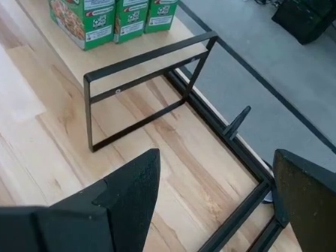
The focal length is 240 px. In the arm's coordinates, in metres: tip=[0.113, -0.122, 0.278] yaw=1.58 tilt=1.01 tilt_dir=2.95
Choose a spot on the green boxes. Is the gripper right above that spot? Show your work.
Green boxes: at (114, 8)
Where the gripper would land: (140, 248)
Gap right in the image ≈ -0.085 m
Gap up in the image ≈ 0.221 m
Image right, in the arm's axes = (cos(yaw), sin(yaw)) = (cos(1.58), sin(1.58)) = (-0.009, 1.000)
Image up, in the arm's axes = (-sin(yaw), cos(yaw)) = (-1.000, -0.009)
Move = gap right × image right + gap up × image up = -0.085 × (-0.009, 1.000) + 0.221 × (-1.000, -0.009) = (-0.220, -0.087) m
Target = tip + move = (0.113, -0.122) + (-0.220, -0.087) = (-0.107, -0.209) m
Distance to move = √((-0.220)² + (-0.087)²) = 0.237 m
Lined up (within 0.02 m)? 0.237 ≥ 0.02, so no
